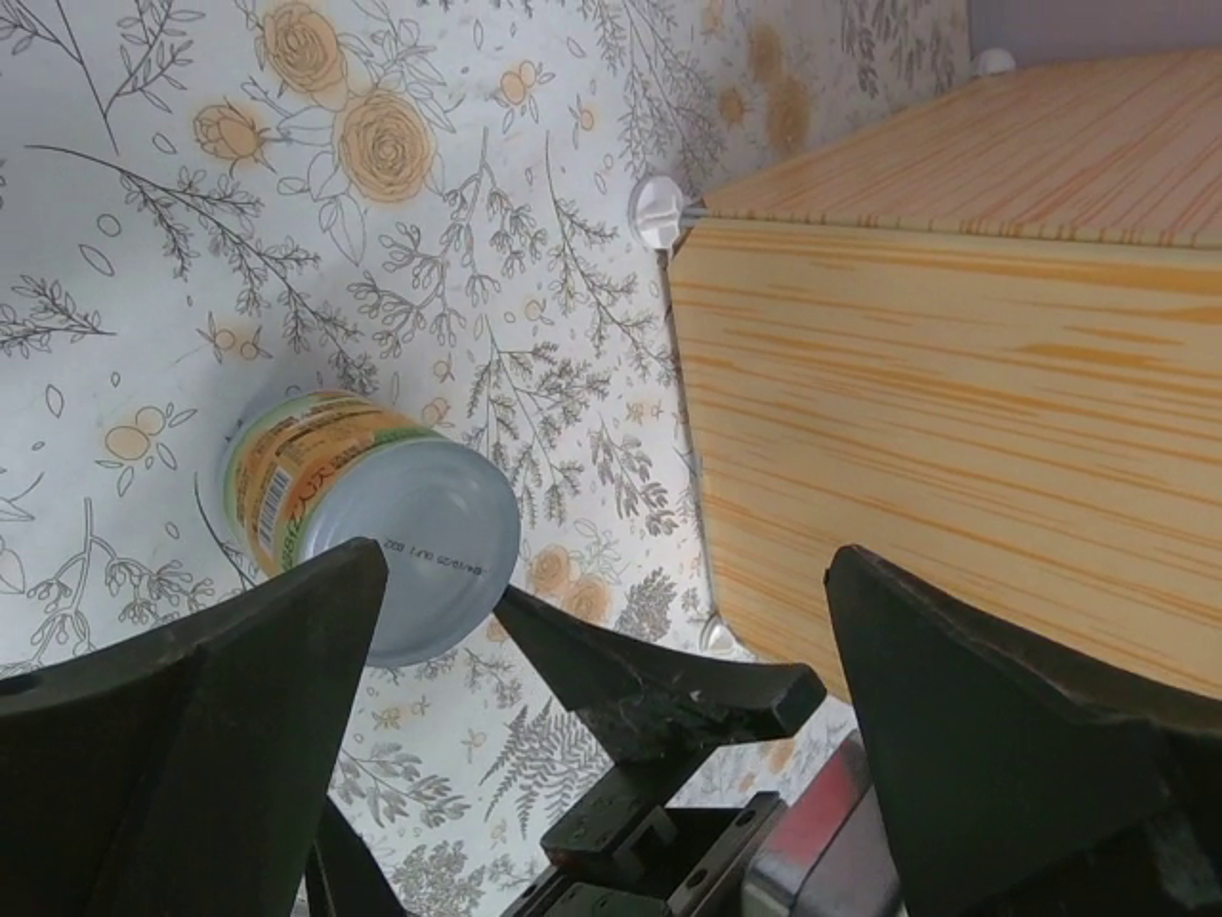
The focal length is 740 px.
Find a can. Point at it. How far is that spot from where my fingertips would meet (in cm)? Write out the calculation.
Where the fingertips would meet: at (597, 561), depth ~ 14.9 cm
Can: at (325, 469), depth ~ 22.1 cm
Forward = object depth - fingertip depth = 22.1 - 14.9 = 7.2 cm
Right of the fingertips ~ -8.3 cm
Down from the fingertips ~ -1.8 cm
Total distance = sqrt(forward**2 + right**2 + down**2) = sqrt(7.2**2 + (-8.3)**2 + (-1.8)**2) = 11.1 cm
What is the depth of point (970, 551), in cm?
34.4
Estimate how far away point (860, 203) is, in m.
0.325
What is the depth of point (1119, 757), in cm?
6.2
